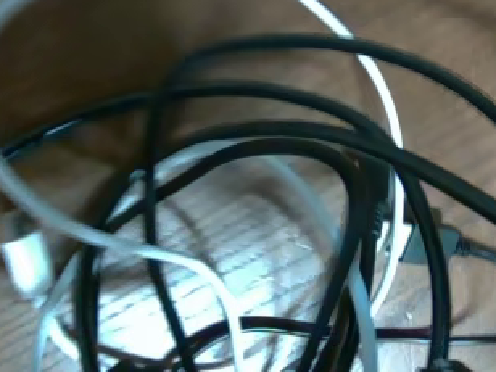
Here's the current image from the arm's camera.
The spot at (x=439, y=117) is 0.0 cm above the tabletop.
